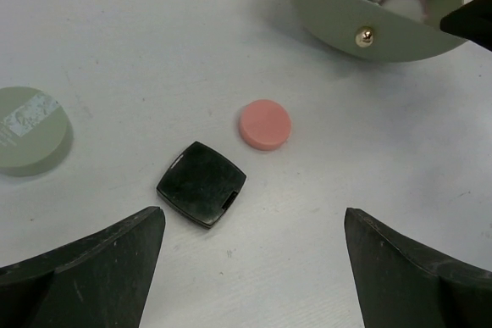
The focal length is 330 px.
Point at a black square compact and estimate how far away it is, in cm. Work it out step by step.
Pixel: (201, 184)
Endpoints: (180, 214), (221, 154)
Size in pixels = √((221 − 180)² + (214 − 154)²) = 73 px
Actual size ≈ 6.9 cm
Distance = focal length × actual size / size in pixels = 330 × 6.9 / 73 = 31.2 cm
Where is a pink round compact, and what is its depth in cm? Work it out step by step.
Pixel: (264, 125)
Endpoints: (237, 125), (291, 125)
Size in pixels = 291 − 237 = 54 px
Actual size ≈ 5.9 cm
Distance = focal length × actual size / size in pixels = 330 × 5.9 / 54 = 36.1 cm
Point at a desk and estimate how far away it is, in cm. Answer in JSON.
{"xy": [127, 39], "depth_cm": 36.2}
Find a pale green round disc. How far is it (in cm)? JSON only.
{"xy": [30, 130], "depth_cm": 27.8}
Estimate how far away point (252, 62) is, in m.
0.397
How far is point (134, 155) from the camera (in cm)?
32.3
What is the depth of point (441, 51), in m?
0.385
